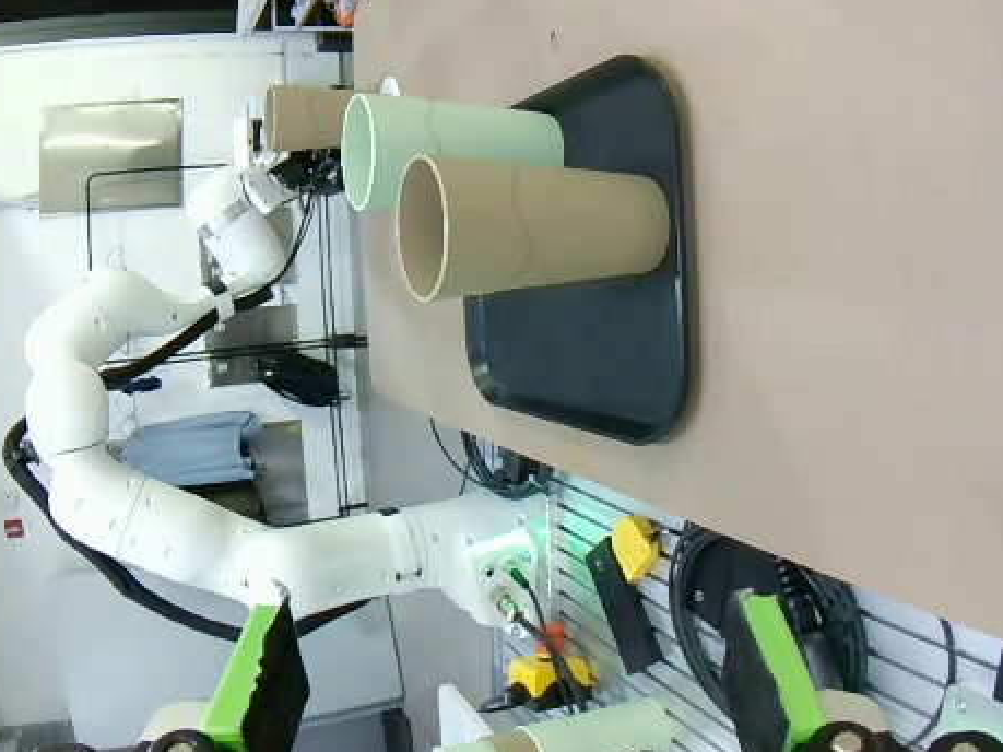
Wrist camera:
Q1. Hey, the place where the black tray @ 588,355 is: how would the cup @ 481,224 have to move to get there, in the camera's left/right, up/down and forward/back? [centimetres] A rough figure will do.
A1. right by 8 centimetres, then down by 6 centimetres, then forward by 18 centimetres

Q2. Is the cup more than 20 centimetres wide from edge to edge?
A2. no

